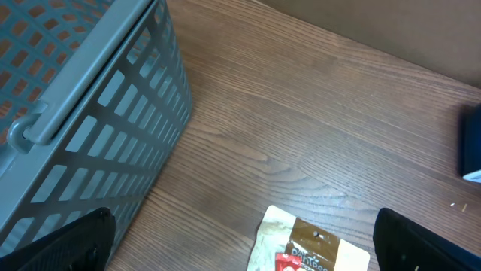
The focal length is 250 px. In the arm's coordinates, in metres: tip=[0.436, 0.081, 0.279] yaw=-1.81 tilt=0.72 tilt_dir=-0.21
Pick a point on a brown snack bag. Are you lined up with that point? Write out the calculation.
Brown snack bag: pixel (289, 236)
Spot straight below the gripper: (244, 207)
Gap right in the picture: about 0.065 m
Gap up in the picture: about -0.039 m
Picture right, in the arm's axes = (cos(yaw), sin(yaw)) = (cos(-1.81), sin(-1.81)) = (-0.237, -0.972)
Picture up, in the arm's axes = (-sin(yaw), cos(yaw)) = (0.972, -0.237)
Move = gap right * picture right + gap up * picture up = 0.065 * (-0.237, -0.972) + (-0.039) * (0.972, -0.237) = (-0.053, -0.054) m
Goal = tip + move = (0.436, 0.081) + (-0.053, -0.054) = (0.383, 0.027) m
Length of the move = sqrt((-0.053)^2 + (-0.054)^2) = 0.076 m
Lined up (within 0.02 m)? 0.076 >= 0.02, so no
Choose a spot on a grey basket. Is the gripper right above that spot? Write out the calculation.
Grey basket: pixel (92, 139)
Spot straight below the gripper: (244, 207)
Gap right in the picture: about -0.115 m
Gap up in the picture: about 0.052 m
Picture right, in the arm's axes = (cos(yaw), sin(yaw)) = (cos(-1.81), sin(-1.81)) = (-0.237, -0.972)
Picture up, in the arm's axes = (-sin(yaw), cos(yaw)) = (0.972, -0.237)
Move = gap right * picture right + gap up * picture up = -0.115 * (-0.237, -0.972) + 0.052 * (0.972, -0.237) = (0.078, 0.099) m
Goal = tip + move = (0.436, 0.081) + (0.078, 0.099) = (0.514, 0.180) m
Length of the move = sqrt(0.078^2 + 0.099^2) = 0.126 m
Lined up (within 0.02 m)? 0.126 >= 0.02, so no
